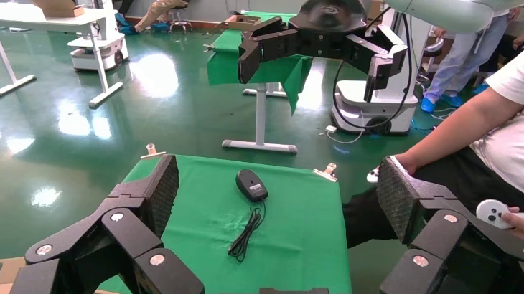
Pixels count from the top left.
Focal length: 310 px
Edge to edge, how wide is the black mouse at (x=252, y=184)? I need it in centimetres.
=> 6.3
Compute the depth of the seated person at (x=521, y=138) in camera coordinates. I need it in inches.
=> 23.3
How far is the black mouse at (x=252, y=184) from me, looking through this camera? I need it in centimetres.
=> 83.1
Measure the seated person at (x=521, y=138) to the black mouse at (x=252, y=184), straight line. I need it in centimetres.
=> 58.4
